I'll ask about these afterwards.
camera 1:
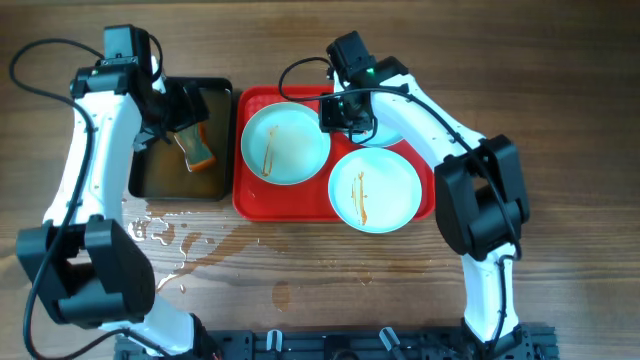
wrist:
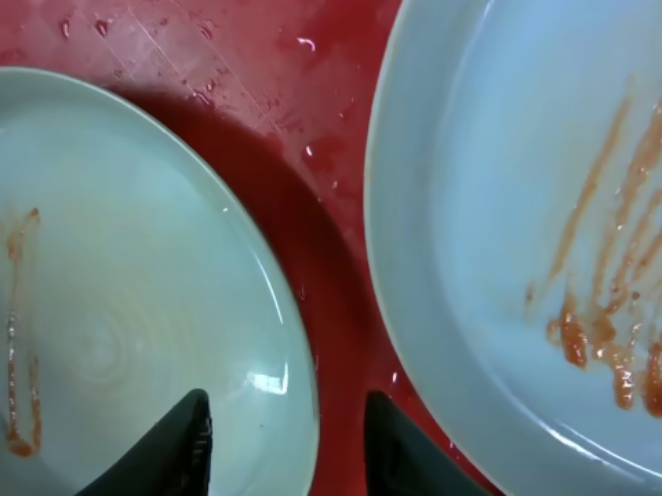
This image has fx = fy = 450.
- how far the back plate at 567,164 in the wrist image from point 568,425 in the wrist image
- 2.6 inches
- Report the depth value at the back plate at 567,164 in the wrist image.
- 4.1 inches
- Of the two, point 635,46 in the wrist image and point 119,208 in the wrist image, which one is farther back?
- point 119,208 in the wrist image
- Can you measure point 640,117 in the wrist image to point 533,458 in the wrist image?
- 3.3 inches
